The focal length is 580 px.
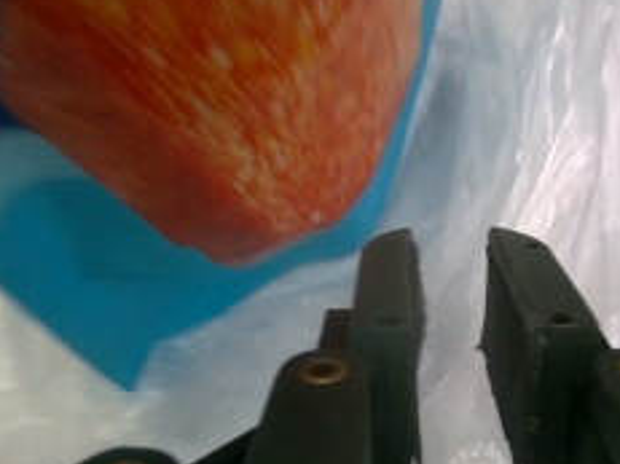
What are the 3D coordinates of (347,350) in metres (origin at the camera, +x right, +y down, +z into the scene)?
(0.005, 0.014, 0.071)

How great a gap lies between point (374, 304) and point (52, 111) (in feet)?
0.157

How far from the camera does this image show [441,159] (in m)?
0.179

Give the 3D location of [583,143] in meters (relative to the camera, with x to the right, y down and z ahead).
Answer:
(0.092, -0.030, 0.185)

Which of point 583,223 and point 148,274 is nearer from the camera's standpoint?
point 148,274

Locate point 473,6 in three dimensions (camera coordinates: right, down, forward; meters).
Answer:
(0.060, -0.083, 0.208)

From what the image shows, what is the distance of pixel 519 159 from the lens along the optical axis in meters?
0.181

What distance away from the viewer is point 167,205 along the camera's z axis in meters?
0.100

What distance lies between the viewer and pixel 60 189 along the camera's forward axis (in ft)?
0.291

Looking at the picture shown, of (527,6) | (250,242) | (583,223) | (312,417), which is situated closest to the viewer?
(312,417)

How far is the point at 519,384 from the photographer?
76 mm

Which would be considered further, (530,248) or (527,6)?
(527,6)

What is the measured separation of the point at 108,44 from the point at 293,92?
3.4cm

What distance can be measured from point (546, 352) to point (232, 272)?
0.259ft

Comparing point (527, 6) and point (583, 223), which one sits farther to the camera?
point (527, 6)

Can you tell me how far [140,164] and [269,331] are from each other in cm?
6.6

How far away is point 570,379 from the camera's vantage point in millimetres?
70

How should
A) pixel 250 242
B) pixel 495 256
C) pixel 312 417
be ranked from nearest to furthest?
pixel 312 417 < pixel 495 256 < pixel 250 242

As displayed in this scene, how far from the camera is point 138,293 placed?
0.113m

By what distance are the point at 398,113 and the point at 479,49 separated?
7.6 centimetres

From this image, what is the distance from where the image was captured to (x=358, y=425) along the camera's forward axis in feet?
0.196

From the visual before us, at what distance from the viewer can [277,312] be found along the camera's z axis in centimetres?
14.7

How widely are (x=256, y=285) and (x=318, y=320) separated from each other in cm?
1.7
